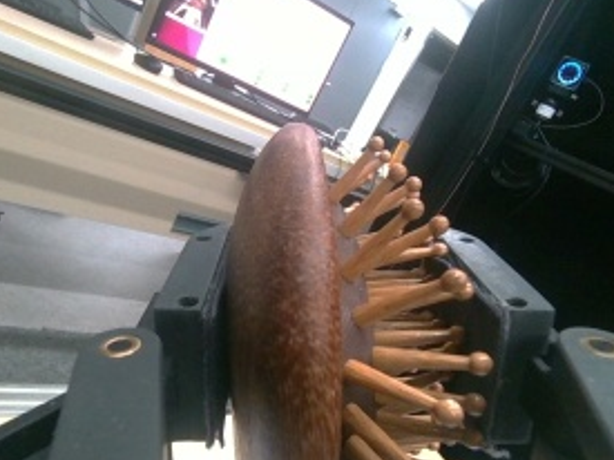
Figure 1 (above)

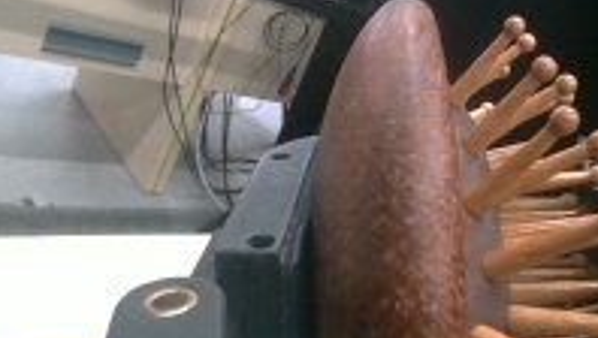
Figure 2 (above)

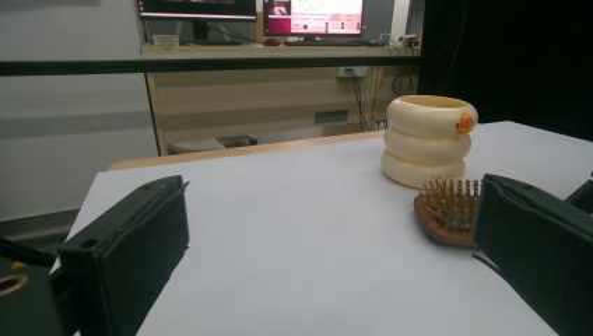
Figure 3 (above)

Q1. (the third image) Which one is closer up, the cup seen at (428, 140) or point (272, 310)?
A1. I'd say point (272, 310).

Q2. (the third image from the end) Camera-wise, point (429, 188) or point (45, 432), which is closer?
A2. Going with point (45, 432).

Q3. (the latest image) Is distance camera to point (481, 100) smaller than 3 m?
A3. Yes

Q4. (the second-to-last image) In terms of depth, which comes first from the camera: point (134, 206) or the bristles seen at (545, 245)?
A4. The bristles seen at (545, 245) is nearer the lens.

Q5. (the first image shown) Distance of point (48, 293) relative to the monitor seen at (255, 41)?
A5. Approximately 1.04 m.

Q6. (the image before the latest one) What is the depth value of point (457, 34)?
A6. 1.49 m or so.

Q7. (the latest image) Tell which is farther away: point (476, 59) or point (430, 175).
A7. Probably point (476, 59).

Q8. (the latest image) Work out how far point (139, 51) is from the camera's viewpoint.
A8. Point (139, 51) sits about 1.23 m away.

